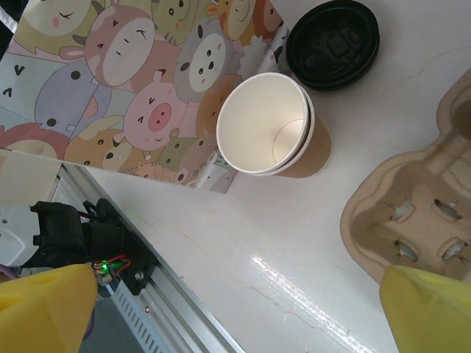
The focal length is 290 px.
Query: Which way should the loose black lid be pushed to move it toward the middle of the photo, left or right?
Result: Left
Query: Turn the image upside down: which of the loose black lid or the open brown cup would now appear lower?
Result: The loose black lid
Query: If someone viewed this photo upside down, would the loose black lid look higher than the open brown cup to them?
Result: No
Query: Should a centred tool travel towards or away from the left side of the frame to grab the loose black lid?
Result: Away from
